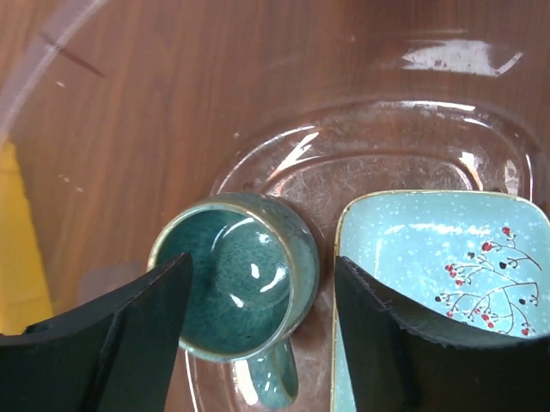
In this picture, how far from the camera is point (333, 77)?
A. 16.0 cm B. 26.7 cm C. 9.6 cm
B
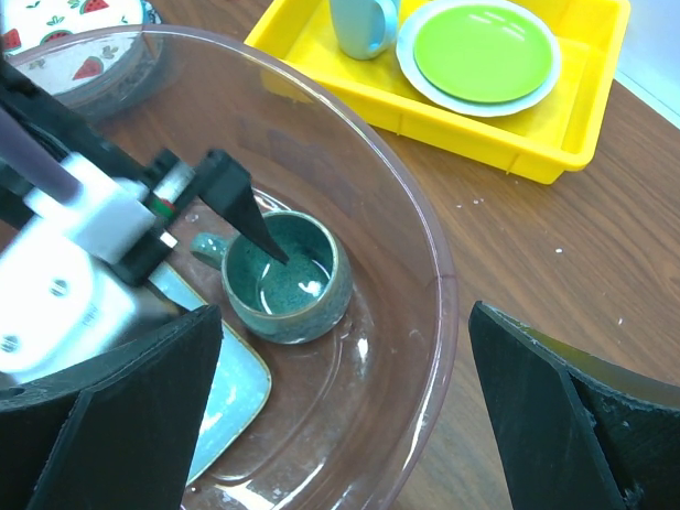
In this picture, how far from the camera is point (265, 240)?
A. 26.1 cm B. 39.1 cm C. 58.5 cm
A
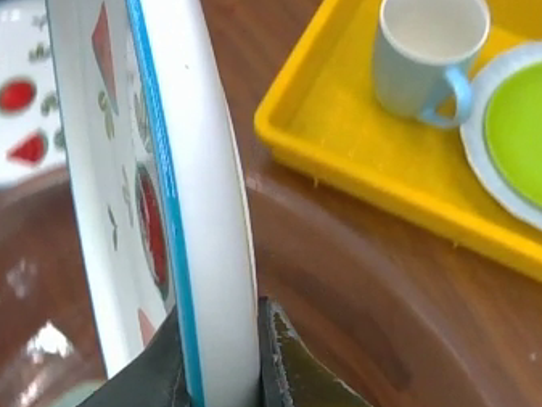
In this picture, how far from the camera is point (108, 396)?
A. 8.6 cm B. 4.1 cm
A
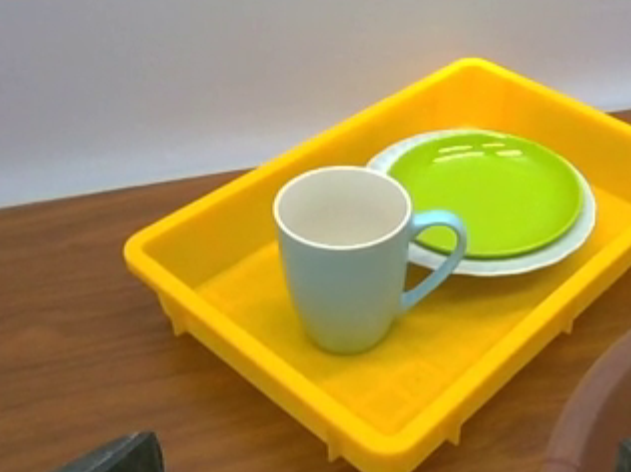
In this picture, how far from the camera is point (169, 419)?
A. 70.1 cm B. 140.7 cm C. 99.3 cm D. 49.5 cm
D
